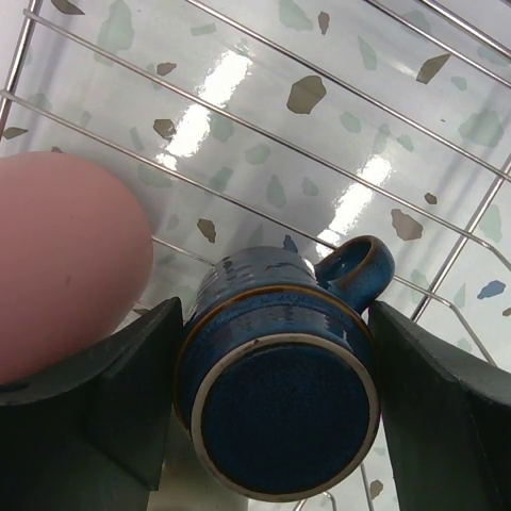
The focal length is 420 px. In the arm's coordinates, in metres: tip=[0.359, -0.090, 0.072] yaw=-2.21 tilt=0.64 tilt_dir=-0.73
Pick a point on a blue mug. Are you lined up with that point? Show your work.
Blue mug: at (278, 399)
Going straight down, the gripper lands at: (277, 312)
Error right in the image ≈ -0.002 m
Error up in the image ≈ -0.007 m
Image right, in the arm's axes = (cos(yaw), sin(yaw)) = (cos(-2.21), sin(-2.21)) = (-0.597, -0.803)
Image up, in the arm's axes = (-sin(yaw), cos(yaw)) = (0.803, -0.597)
Move = error right · image right + error up · image up = -0.002 · (-0.597, -0.803) + (-0.007) · (0.803, -0.597) = (-0.004, 0.006) m
Target = tip + move = (0.359, -0.090) + (-0.004, 0.006) = (0.355, -0.084) m
Distance to move = √((-0.004)² + 0.006²) = 0.007 m
Lined up (within 0.02 m)? 0.007 < 0.02, so yes
